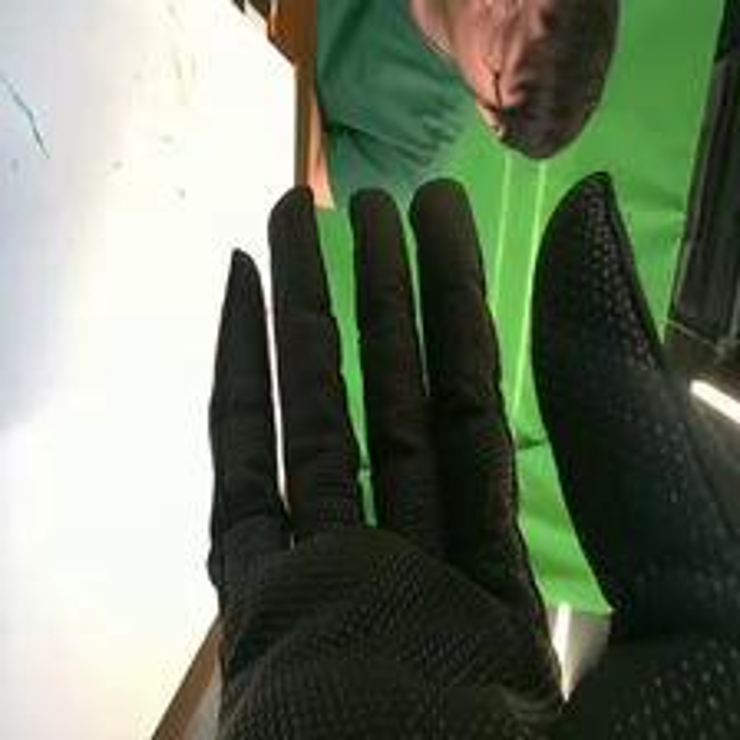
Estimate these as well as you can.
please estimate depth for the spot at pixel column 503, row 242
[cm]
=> About 129.1 cm.
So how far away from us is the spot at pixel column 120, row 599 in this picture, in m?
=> About 0.223 m.
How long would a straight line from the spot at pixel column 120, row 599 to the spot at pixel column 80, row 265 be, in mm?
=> About 115 mm.
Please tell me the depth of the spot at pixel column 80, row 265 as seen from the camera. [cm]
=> About 18.1 cm.
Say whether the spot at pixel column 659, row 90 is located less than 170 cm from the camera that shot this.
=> Yes.
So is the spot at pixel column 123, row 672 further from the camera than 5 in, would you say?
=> Yes.
